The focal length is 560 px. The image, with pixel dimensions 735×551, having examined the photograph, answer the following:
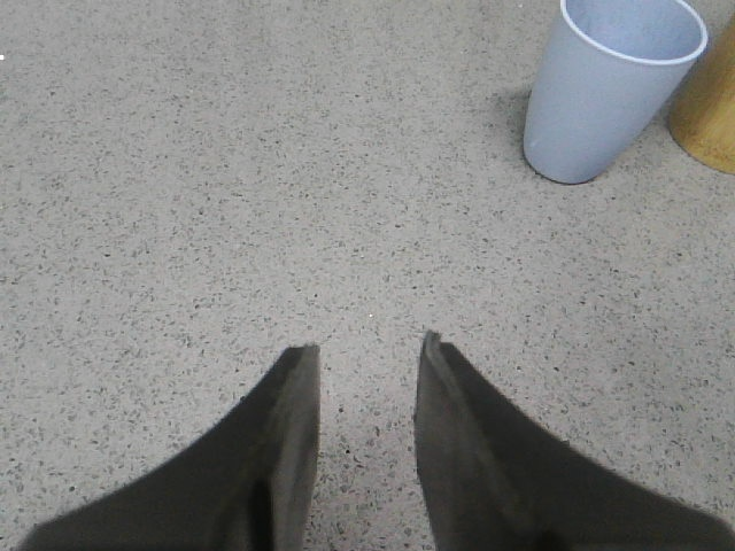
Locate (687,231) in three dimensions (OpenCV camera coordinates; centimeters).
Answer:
(20.0, -1.2, 35.7)

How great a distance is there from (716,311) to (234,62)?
1.161 feet

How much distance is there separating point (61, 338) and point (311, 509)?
15.0 centimetres

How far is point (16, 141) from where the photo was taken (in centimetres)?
35.3

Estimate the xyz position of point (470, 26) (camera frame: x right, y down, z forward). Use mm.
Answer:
(83, -183, 463)

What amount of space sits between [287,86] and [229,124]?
0.055 metres

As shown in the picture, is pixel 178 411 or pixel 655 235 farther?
pixel 655 235

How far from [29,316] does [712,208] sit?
40.8 cm

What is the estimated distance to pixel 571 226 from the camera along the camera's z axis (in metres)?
0.350

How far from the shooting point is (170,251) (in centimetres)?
31.6

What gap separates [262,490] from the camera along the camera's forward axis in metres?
0.073

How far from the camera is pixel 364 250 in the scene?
1.076 feet

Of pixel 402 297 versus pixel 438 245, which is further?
pixel 438 245

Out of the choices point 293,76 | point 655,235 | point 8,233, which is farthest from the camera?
point 293,76

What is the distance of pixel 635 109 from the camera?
11.78 inches

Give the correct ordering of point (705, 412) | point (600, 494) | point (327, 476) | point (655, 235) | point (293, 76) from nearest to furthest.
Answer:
point (600, 494) → point (327, 476) → point (705, 412) → point (655, 235) → point (293, 76)

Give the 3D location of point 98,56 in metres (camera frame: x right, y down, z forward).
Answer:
(-0.192, -0.137, 0.404)

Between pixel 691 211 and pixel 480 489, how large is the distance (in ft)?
1.155

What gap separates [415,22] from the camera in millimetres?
460

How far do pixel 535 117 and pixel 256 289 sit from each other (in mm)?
197

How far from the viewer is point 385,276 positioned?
319 mm

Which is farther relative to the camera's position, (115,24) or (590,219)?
(115,24)

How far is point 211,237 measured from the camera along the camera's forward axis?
32.4 cm
